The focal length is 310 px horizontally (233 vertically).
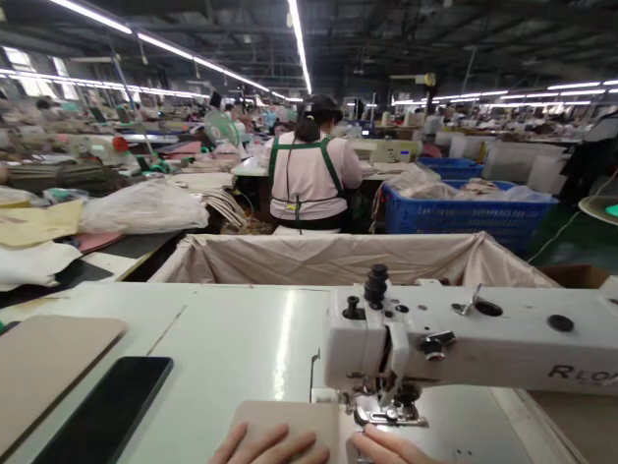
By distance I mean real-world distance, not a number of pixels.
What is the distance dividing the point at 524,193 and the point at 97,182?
5.734 ft

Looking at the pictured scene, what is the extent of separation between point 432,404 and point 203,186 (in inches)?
54.62

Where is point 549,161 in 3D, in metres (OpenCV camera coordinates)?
(2.992, -1.163, 3.756)

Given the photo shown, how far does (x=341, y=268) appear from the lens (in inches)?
39.88

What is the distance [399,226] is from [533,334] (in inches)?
48.40

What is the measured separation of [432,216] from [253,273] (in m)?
0.842

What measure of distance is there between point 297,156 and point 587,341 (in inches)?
50.07

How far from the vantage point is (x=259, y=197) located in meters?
2.227

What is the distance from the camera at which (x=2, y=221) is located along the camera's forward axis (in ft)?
2.891

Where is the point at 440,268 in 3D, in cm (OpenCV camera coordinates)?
(44.4, 16.3, 101.4)

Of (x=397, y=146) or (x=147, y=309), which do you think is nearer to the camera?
(x=147, y=309)

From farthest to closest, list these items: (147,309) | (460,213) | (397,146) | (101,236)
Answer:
(397,146)
(460,213)
(101,236)
(147,309)

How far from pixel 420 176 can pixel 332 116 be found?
0.506 m

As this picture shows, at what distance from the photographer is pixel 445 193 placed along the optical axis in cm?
129.6

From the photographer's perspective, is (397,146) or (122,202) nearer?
(122,202)

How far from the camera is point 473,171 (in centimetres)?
229.0

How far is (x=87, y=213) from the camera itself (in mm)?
895

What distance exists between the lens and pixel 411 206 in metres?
1.339

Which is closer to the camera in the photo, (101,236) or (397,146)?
(101,236)

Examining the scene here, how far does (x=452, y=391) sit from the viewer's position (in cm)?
38.0

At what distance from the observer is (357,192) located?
6.104ft

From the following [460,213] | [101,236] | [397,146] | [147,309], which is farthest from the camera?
[397,146]

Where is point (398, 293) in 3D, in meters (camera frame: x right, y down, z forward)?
(0.084, 0.077, 0.283)
